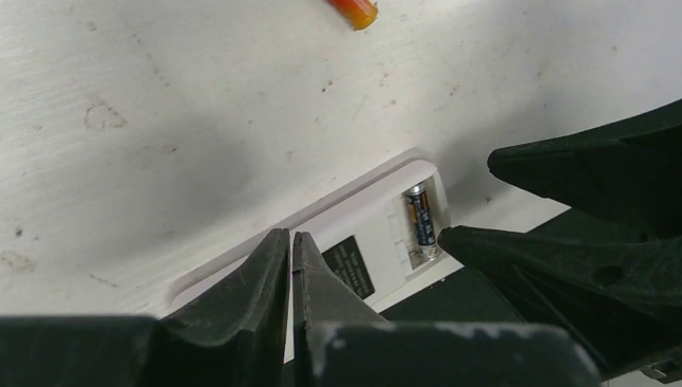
Which is farther away in this picture, the spot at pixel [496, 188] or the spot at pixel [182, 170]? spot at pixel [496, 188]
What depth would a depth sensor at the camera report for the spot at pixel [475, 288] in inches? 11
camera to the spot at pixel [526, 210] longer than camera to the spot at pixel [130, 36]? True or false? true
What's the range from the camera to the spot at pixel [468, 81] in inches? 9
Does the spot at pixel [115, 173] fall at a range of less than 20 inches from the camera? True or false? true
